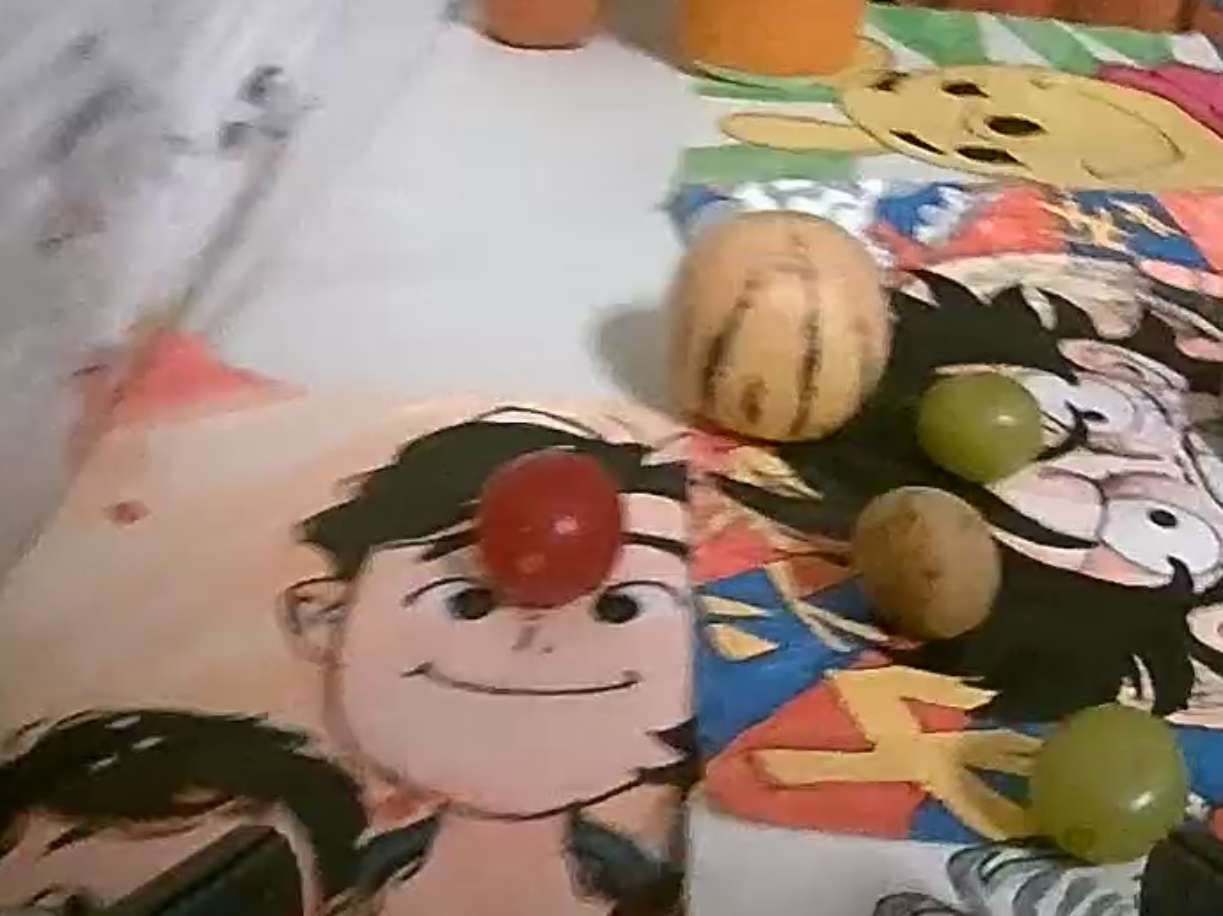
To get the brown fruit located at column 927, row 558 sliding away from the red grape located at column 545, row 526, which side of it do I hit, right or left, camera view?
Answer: left
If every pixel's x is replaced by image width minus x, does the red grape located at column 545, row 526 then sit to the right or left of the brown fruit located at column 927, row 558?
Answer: right
